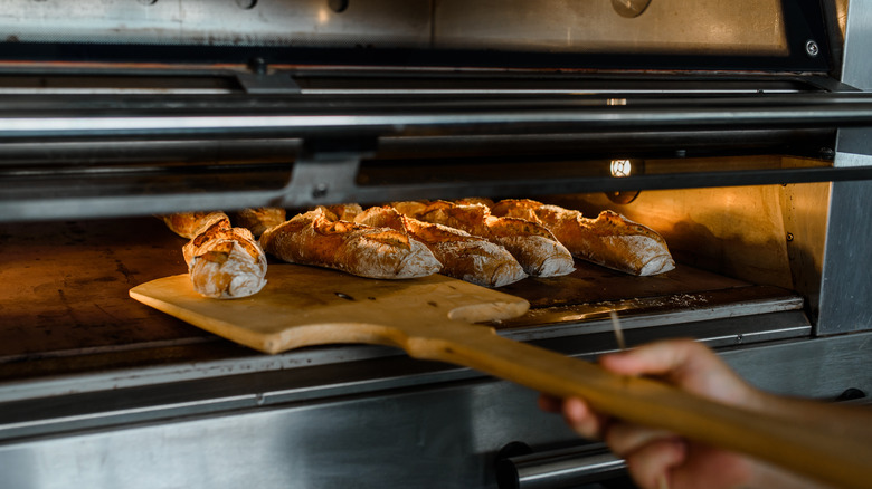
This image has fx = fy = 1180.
I'd like the distance from the camera to the crusty baguette located at (598, 237). 1.44 m
I'd like the distance from the camera to the spot at (732, 323). 1.30 m
I'd like the distance from the camera to the spot at (755, 353). 1.28 m
I'd like the distance from the camera to the spot at (654, 48). 1.29 m
